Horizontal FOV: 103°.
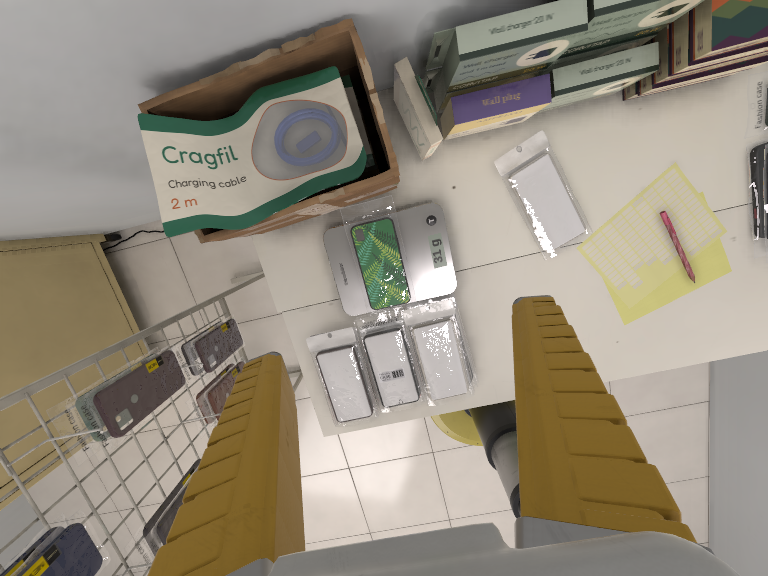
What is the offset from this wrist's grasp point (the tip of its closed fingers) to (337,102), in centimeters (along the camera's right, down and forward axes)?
(-5.9, -23.9, 17.5)

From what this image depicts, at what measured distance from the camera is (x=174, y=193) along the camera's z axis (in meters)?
0.33

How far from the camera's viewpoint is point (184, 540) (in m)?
0.06

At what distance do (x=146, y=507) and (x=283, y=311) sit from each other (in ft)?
6.07

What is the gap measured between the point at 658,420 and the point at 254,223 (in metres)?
1.92

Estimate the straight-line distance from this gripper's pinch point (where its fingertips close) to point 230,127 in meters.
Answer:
0.33

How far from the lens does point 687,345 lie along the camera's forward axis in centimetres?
60.0

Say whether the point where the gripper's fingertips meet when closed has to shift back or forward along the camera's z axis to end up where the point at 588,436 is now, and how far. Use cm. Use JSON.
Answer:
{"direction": "back", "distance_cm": 10.1}

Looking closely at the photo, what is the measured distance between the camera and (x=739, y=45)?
1.205 feet

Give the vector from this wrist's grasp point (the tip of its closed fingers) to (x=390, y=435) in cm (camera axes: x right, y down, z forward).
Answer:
(2.4, 68.2, 132.0)

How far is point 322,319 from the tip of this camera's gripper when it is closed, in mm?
460

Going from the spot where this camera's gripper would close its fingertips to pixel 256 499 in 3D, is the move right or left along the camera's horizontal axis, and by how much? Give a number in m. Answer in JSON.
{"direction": "left", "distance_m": 0.037}

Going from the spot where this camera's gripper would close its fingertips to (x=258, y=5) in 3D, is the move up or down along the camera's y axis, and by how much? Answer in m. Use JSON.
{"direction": "up", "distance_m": 0.279}

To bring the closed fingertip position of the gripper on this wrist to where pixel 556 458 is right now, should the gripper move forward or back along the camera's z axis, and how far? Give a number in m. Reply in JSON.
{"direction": "back", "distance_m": 0.103}

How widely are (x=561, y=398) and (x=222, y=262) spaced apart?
142.9 cm

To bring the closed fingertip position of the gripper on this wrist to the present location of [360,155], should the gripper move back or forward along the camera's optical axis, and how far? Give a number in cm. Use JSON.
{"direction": "forward", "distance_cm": 18.1}

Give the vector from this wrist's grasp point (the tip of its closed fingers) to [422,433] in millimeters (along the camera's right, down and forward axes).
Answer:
(178, 670, 1314)

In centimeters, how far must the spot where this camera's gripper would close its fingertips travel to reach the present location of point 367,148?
29.5

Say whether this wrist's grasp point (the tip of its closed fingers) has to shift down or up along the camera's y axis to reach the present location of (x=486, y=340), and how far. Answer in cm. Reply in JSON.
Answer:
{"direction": "down", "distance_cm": 7.1}

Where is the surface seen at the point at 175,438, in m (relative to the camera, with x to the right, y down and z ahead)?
(-1.034, 0.746, 1.519)
